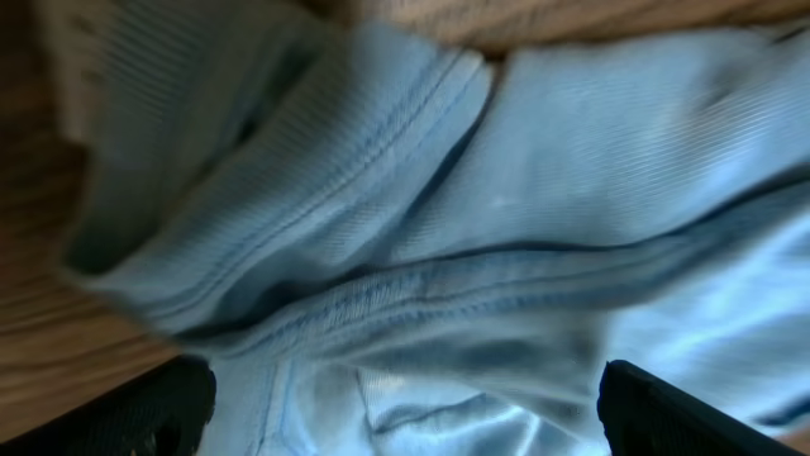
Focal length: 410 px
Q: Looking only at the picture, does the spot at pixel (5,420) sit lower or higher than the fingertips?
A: lower
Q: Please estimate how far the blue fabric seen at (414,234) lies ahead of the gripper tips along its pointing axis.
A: approx. 2.3 cm
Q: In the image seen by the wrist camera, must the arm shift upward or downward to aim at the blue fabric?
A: up
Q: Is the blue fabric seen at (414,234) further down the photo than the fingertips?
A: no
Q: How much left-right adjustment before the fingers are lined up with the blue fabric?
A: 0.3 cm right
